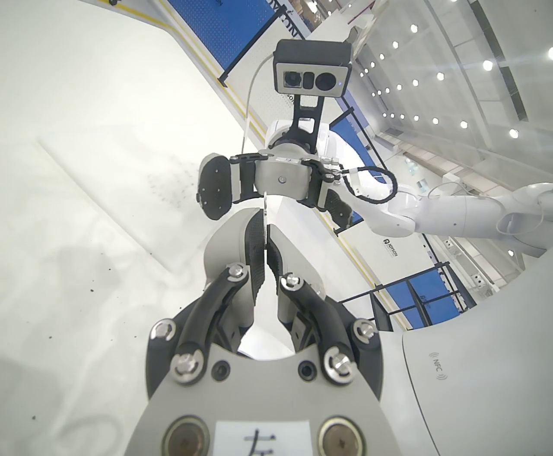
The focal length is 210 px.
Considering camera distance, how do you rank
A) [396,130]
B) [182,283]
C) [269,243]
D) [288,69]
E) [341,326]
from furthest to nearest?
[396,130] > [182,283] > [288,69] > [269,243] > [341,326]

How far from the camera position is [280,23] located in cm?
244.0

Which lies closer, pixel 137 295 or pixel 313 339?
pixel 313 339

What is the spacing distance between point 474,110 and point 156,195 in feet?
19.924

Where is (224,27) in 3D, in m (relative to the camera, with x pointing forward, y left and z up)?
(2.554, 0.572, 2.632)

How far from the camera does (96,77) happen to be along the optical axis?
0.916 ft

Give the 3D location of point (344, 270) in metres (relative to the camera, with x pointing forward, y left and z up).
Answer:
(3.340, -1.231, -0.689)

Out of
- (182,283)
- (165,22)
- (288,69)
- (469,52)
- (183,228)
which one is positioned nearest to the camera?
(288,69)

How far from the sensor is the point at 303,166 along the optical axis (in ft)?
0.664

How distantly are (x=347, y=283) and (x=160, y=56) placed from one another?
3.356 metres

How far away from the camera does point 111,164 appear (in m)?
0.245

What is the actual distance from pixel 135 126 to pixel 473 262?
6.073 meters

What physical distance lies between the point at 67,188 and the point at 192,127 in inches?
11.38

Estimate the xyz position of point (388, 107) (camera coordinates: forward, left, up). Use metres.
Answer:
(5.275, -3.176, 3.204)

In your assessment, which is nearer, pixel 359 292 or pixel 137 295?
pixel 137 295

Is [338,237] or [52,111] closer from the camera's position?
[52,111]

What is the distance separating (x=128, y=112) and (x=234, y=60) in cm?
326.7

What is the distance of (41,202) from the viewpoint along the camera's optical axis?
6.81 inches

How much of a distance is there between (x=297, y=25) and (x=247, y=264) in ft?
11.847

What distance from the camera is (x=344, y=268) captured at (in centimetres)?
340.4

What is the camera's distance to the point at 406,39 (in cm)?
408.1

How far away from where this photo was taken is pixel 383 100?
521.5 centimetres

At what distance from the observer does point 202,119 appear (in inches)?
18.92
